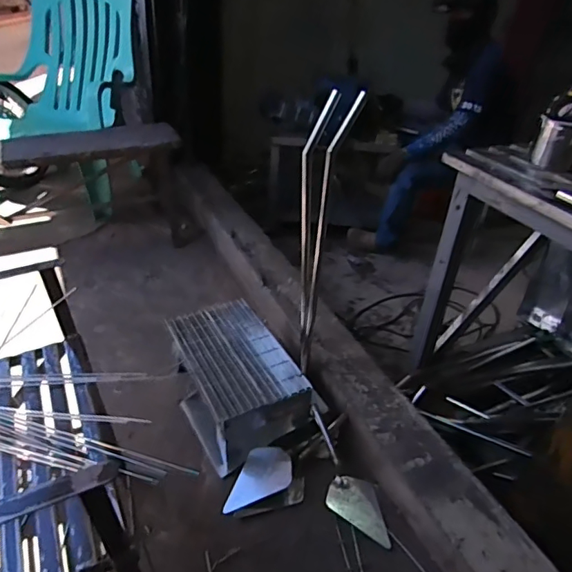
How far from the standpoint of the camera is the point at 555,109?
1074 mm

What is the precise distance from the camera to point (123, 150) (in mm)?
1752

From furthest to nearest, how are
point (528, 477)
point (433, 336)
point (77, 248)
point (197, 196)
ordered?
point (197, 196)
point (77, 248)
point (433, 336)
point (528, 477)

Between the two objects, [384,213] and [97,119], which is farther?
[384,213]

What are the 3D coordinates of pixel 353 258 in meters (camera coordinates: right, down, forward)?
(0.341, -0.138, 2.447)

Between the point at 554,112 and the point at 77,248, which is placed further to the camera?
the point at 77,248

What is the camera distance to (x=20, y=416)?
2.356 ft

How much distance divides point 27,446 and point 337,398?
727 mm

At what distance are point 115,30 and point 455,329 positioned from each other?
1981 mm

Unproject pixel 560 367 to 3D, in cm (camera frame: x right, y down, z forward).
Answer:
(91.4, 27.0, 160.9)

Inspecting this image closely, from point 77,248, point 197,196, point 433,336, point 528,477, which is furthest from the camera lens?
point 197,196

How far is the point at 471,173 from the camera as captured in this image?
1124 millimetres

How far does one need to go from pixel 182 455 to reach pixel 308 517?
33.3 cm

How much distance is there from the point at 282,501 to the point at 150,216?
1.470 meters

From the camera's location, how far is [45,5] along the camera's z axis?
222.1cm

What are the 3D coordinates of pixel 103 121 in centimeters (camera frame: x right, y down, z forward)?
(-76.5, -69.3, 203.2)

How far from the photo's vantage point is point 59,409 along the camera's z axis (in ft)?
2.366

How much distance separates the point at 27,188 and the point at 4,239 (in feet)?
1.738

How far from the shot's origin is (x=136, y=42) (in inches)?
84.74

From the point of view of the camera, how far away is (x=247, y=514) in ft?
3.368

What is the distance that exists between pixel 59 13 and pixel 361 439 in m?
2.317

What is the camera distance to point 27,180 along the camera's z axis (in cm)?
237.0

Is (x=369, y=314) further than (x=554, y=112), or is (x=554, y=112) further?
(x=369, y=314)
